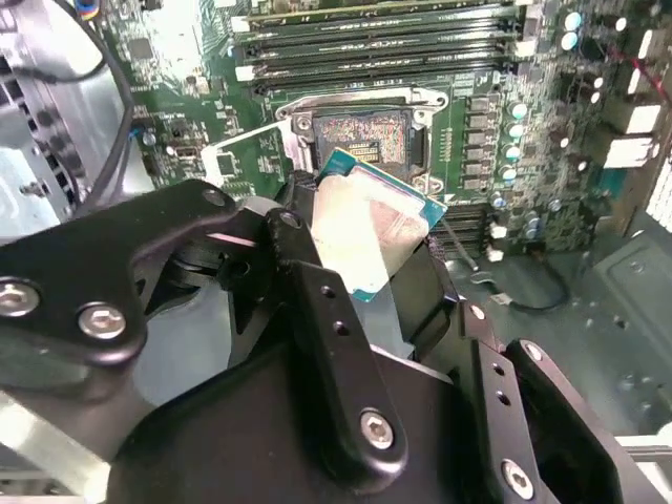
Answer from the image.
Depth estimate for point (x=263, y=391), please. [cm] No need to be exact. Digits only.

7

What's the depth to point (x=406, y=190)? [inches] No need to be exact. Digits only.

5

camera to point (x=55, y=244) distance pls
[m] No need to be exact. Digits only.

0.07

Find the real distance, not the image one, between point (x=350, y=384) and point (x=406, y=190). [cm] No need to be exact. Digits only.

9

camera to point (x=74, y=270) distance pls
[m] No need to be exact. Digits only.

0.06

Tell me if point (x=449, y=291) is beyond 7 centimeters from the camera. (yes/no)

Yes.

